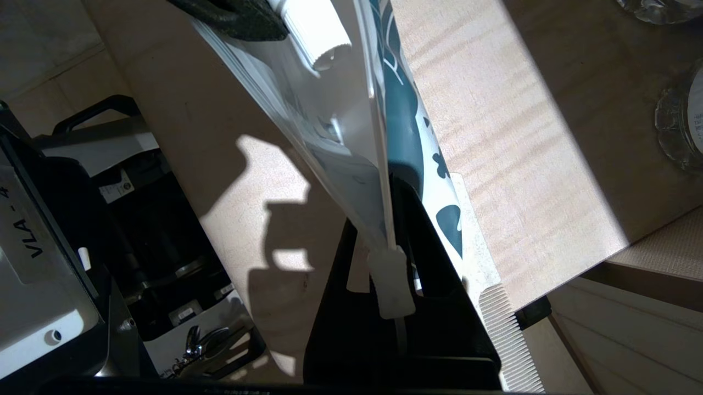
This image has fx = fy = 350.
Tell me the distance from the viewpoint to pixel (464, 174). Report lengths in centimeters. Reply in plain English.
It's about 19.3 centimeters away.
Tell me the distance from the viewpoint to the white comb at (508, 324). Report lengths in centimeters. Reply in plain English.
It's about 19.0 centimeters away.
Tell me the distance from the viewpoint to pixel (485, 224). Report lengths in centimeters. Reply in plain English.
It's about 19.2 centimeters away.
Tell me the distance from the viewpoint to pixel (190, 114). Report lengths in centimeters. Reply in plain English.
It's about 18.6 centimeters away.
